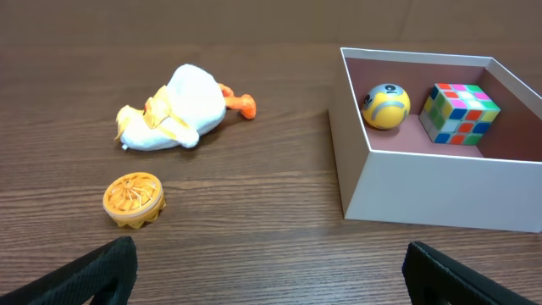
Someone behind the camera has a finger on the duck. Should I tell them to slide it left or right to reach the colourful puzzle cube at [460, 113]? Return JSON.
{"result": "right"}
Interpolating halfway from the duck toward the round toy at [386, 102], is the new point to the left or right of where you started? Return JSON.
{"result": "right"}
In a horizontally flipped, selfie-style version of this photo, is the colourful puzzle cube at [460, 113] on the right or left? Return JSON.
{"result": "left"}
